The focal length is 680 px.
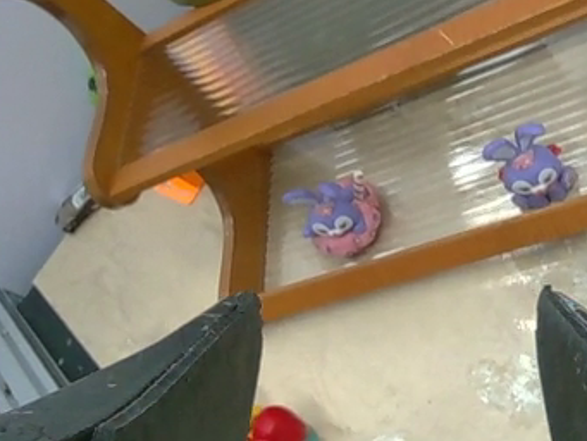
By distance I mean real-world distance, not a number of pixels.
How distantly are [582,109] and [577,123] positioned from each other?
1.1 centimetres

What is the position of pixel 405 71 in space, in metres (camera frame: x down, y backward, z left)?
(-0.077, -0.348, -0.058)

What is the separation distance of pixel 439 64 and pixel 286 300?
0.753 ft

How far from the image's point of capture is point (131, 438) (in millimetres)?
84

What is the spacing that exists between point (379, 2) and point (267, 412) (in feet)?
0.87

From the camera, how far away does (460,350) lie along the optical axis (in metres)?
0.43

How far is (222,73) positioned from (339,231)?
5.25 inches

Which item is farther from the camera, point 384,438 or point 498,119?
point 498,119

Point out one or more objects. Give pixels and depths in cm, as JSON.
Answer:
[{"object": "shelf", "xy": [405, 59], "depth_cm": 34.8}]

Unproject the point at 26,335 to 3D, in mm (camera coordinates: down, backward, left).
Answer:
(118, -741, 270)

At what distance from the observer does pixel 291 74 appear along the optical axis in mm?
408

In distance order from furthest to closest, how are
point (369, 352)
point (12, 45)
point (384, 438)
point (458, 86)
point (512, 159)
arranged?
point (12, 45), point (458, 86), point (369, 352), point (384, 438), point (512, 159)

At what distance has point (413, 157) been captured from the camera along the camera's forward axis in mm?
523

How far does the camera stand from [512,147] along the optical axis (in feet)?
1.26

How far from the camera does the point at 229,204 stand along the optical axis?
55.9cm

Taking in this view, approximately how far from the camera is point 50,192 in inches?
31.41

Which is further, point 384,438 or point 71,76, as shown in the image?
point 71,76

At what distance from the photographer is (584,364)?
0.10 meters
